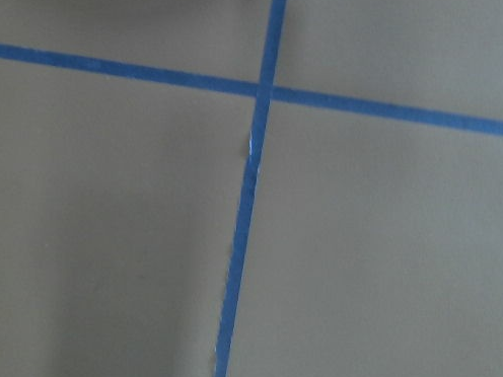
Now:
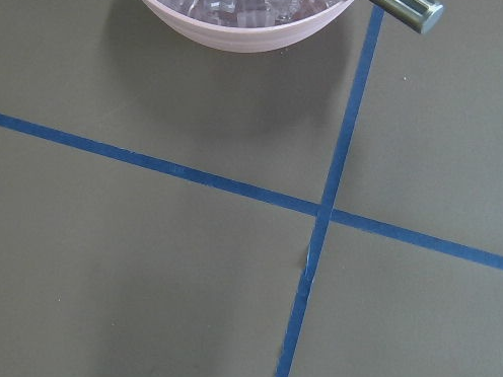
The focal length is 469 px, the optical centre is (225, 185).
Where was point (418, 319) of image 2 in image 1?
[377, 196]
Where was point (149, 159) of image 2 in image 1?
[58, 56]
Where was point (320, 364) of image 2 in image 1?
[275, 256]
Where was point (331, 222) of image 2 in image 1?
[272, 101]
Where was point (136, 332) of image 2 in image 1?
[72, 249]
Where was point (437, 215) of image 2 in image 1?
[391, 78]
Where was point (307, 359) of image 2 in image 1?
[260, 253]
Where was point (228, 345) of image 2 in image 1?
[174, 249]
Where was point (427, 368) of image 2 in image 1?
[390, 246]
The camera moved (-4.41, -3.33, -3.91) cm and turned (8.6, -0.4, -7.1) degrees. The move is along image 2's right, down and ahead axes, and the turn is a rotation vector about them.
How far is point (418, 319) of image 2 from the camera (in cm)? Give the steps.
In image 1: (377, 196)
Lens distortion: small
Without the rotation = (377, 196) rotated by (-8.6, 0.4, 7.1) degrees = (376, 287)
Shift in x = 376 - 418 = -42 px
Pixels from centre = 376 - 225 = 151 px
Depth = (focal length * move right - pixels from centre * move ahead) / shift = (469 * (-4.41) - 151 * (-3.91)) / (-42) = (-2068.29 - (-590.41)) / (-42) = -1477.88 / (-42) = 35.2 cm
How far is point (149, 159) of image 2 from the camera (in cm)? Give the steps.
In image 1: (58, 56)
Lens distortion: small
Without the rotation = (58, 56) rotated by (-8.6, 0.4, 7.1) degrees = (79, 111)
Shift in x = 79 - 149 = -70 px
Pixels from centre = 79 - 225 = -146 px
Depth = (focal length * move right - pixels from centre * move ahead) / shift = (469 * (-4.41) - (-146) * (-3.91)) / (-70) = (-2068.29 - 570.86) / (-70) = -2639.15 / (-70) = 37.7 cm
